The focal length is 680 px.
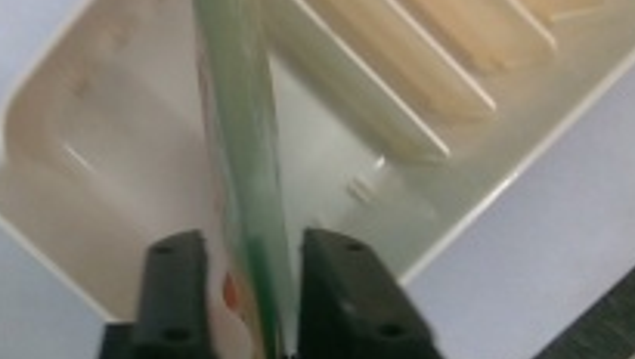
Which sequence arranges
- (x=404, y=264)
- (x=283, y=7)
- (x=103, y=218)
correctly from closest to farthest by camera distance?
(x=404, y=264) → (x=283, y=7) → (x=103, y=218)

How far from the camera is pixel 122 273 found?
0.253m

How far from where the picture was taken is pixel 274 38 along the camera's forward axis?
0.965ft

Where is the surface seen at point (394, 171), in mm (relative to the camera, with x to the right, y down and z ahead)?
(32, -3, 300)

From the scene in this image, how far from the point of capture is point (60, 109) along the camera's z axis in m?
0.281

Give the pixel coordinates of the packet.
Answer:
[240, 156]

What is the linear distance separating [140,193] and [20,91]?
75 mm

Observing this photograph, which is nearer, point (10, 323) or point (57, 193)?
point (57, 193)

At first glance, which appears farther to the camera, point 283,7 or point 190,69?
point 190,69

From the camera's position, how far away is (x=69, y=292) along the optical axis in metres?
0.298

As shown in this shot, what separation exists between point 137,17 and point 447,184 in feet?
0.471

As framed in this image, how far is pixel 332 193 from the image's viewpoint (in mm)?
307

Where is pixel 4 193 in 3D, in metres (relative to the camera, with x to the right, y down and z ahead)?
(-0.107, 0.004, 0.218)

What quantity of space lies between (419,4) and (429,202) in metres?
0.088

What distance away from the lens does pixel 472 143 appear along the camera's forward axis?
0.853 feet

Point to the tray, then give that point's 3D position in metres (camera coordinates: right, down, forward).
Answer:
(531, 47), at (0.076, -0.047, 0.271)

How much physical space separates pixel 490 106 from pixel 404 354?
0.643 ft

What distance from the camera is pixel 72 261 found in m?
0.225

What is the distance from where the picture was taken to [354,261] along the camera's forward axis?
0.098m
